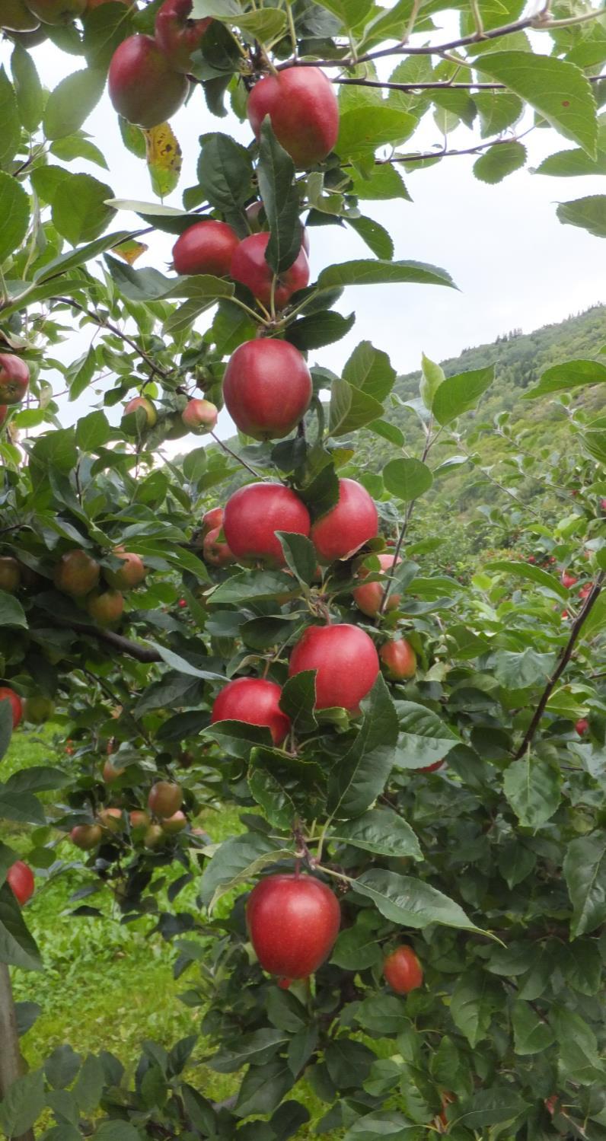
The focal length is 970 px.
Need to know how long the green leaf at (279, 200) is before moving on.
10.8 centimeters.
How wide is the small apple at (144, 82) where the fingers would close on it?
5.9 centimeters.
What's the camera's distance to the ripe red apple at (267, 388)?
71.1 centimeters.
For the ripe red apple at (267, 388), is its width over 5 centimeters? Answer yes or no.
Yes.
